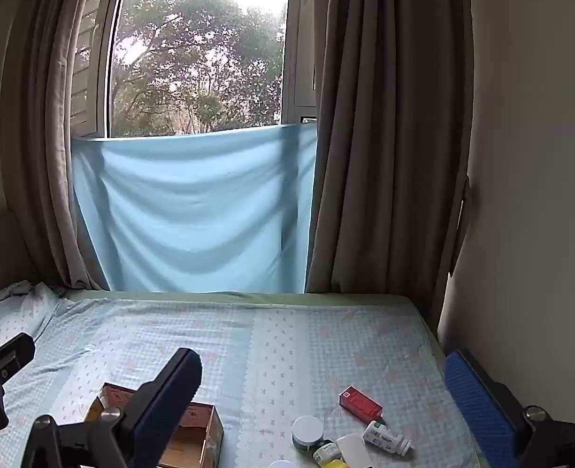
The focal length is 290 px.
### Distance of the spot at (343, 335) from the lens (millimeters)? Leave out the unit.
863

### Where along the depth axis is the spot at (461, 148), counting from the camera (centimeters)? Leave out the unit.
83.6

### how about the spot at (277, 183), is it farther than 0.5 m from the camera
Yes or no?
Yes

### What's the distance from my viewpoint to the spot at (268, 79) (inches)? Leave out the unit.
43.3

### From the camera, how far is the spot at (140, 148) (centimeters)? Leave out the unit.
115.1

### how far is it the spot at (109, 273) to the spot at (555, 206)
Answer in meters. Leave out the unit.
1.891

